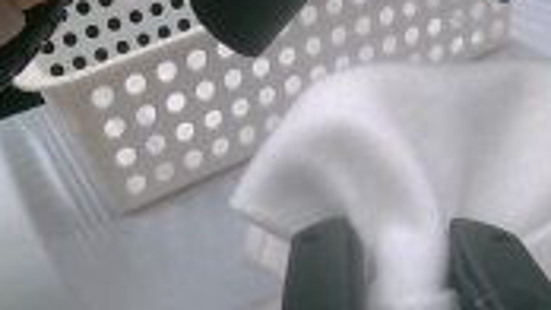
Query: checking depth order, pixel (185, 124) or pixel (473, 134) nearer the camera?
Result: pixel (473, 134)
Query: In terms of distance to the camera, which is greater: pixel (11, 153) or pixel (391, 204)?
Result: pixel (11, 153)
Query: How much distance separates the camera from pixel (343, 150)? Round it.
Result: 13 cm
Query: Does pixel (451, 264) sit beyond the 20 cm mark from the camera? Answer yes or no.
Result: no
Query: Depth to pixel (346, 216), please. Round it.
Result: 13 cm
